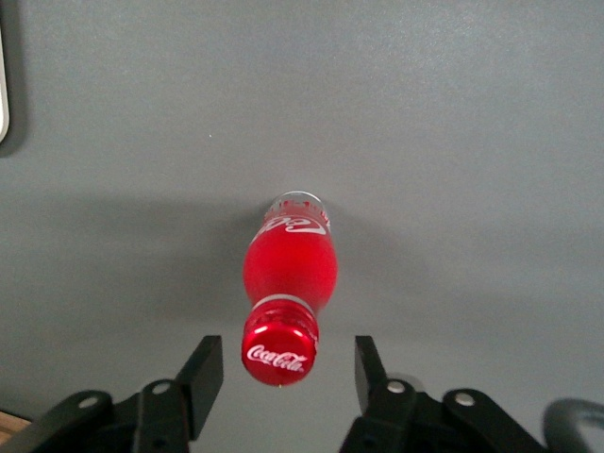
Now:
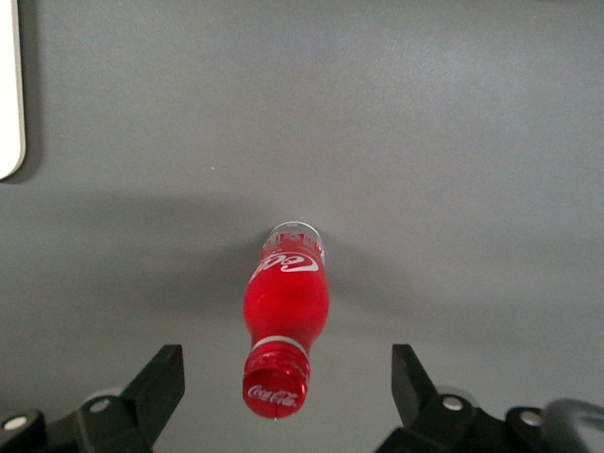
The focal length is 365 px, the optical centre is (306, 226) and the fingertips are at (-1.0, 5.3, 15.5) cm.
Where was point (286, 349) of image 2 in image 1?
[292, 307]
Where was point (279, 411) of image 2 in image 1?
[284, 376]
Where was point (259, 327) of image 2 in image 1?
[261, 286]
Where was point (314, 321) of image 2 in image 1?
[322, 282]
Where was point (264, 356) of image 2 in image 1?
[267, 313]
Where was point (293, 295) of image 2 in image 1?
[299, 255]
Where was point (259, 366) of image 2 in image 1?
[261, 324]
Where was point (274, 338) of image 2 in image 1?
[278, 296]
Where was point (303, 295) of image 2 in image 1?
[310, 255]
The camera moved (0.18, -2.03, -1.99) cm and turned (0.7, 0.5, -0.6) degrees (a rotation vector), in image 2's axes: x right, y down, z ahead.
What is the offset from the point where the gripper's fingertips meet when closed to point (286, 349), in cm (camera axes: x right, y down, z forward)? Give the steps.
In image 1: (292, 307)
Lens distortion: small
Without the rotation = (292, 307) rotated by (-0.7, -0.5, 0.6) degrees = (288, 312)
Shift in y = 312 − 349 = -37 px
Pixels from centre = 312 − 226 = 86 px
Depth = (focal length × move down − pixels from centre × move ahead) ÷ shift = (365 × (-2.03) − 86 × (-1.99)) ÷ (-37) = (-740.95 − (-171.14)) ÷ (-37) = -569.81 ÷ (-37) = 15.4 cm
Right of the camera = (x − centre x) × depth ÷ focal length = (286 − 306) × 15.4 ÷ 365 = -0.8 cm
Down from the camera = (y − centre y) × depth ÷ focal length = (349 − 226) × 15.4 ÷ 365 = 5.2 cm
Offset = (right, down, depth) − fingertips = (-0.8, 5.2, 15.4) − (-1.0, 5.3, 15.5) = (0.2, -0.1, -0.1) cm
Between the fingers? yes
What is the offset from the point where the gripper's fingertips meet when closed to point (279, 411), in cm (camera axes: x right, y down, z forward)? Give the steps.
In image 1: (284, 376)
Lens distortion: small
Without the rotation = (284, 376) rotated by (-0.7, -0.5, 0.6) degrees = (279, 381)
Shift in y = 381 − 411 = -30 px
Pixels from centre = 381 − 226 = 155 px
Depth = (focal length × move down − pixels from centre × move ahead) ÷ shift = (365 × (-2.03) − 155 × (-1.99)) ÷ (-30) = (-740.95 − (-308.45)) ÷ (-30) = -432.5 ÷ (-30) = 14.4 cm
Right of the camera = (x − centre x) × depth ÷ focal length = (279 − 306) × 14.4 ÷ 365 = -1.1 cm
Down from the camera = (y − centre y) × depth ÷ focal length = (411 − 226) × 14.4 ÷ 365 = 7.3 cm
Offset = (right, down, depth) − fingertips = (-1.1, 7.3, 14.4) − (-1.0, 5.3, 15.5) = (-0.1, 2.0, -1.1) cm
Between the fingers? no
